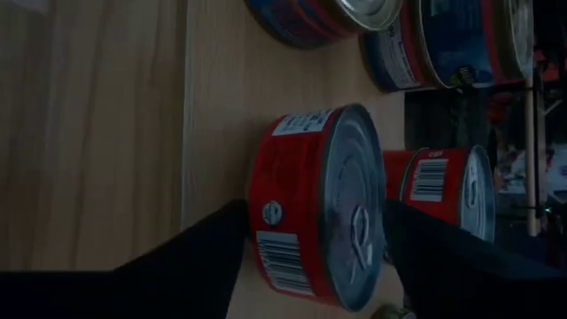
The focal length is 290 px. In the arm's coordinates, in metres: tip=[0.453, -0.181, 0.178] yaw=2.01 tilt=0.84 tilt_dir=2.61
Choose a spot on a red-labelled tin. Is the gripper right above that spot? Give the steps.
Red-labelled tin: pixel (319, 208)
Spot straight below the gripper: (313, 209)
Error right in the image ≈ -0.009 m, ignoring height (the point only appears right of the landing spot because of the viewpoint)
Error up in the image ≈ 0.002 m
Image right, in the arm's axes = (cos(yaw), sin(yaw)) = (cos(2.01), sin(2.01)) = (-0.425, 0.905)
Image up, in the arm's axes = (-sin(yaw), cos(yaw)) = (-0.905, -0.425)
Move = error right × image right + error up × image up = -0.009 × (-0.425, 0.905) + 0.002 × (-0.905, -0.425) = (0.002, -0.009) m
New position = tip + move = (0.453, -0.181) + (0.002, -0.009) = (0.455, -0.190) m
Distance to move = √(0.002² + (-0.009)²) = 0.009 m
Lined up (within 0.02 m)? 0.009 < 0.02, so yes
